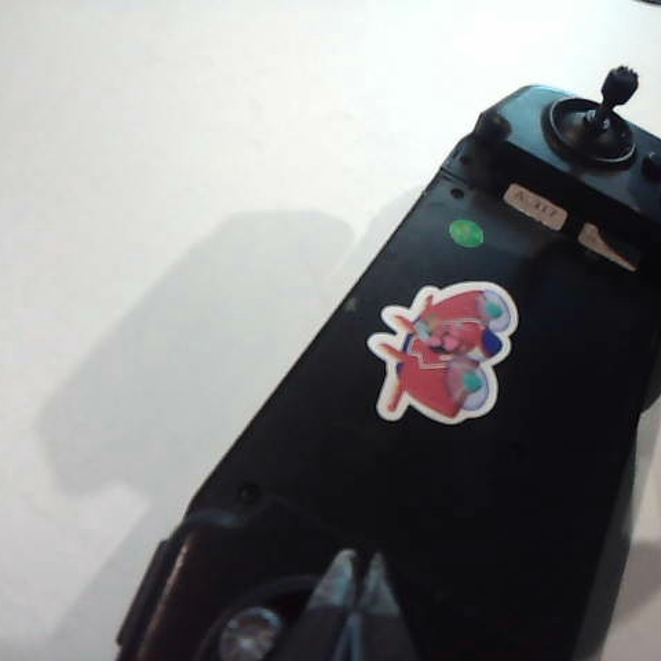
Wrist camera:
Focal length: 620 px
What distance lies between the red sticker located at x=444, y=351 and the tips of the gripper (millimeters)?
About 68mm.
